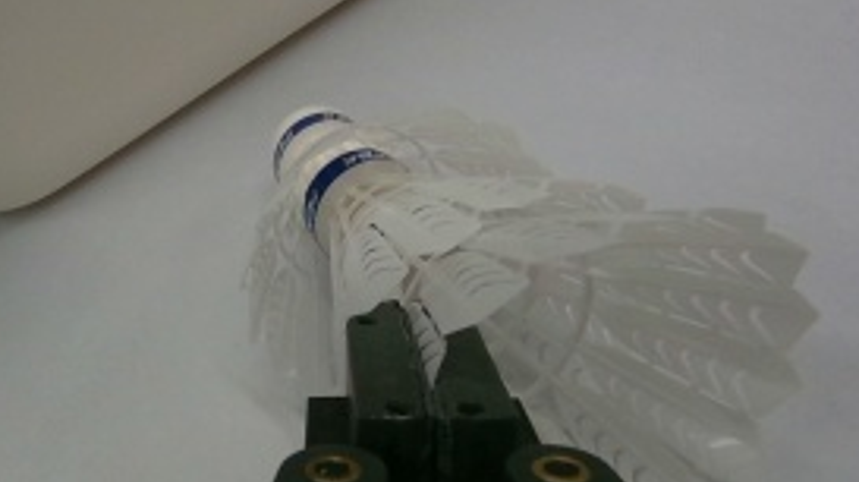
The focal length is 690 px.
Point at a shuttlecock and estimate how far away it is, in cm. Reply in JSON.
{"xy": [637, 307], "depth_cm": 11.9}
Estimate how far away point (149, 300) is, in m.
0.18
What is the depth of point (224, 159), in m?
0.21
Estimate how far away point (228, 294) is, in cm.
17.3
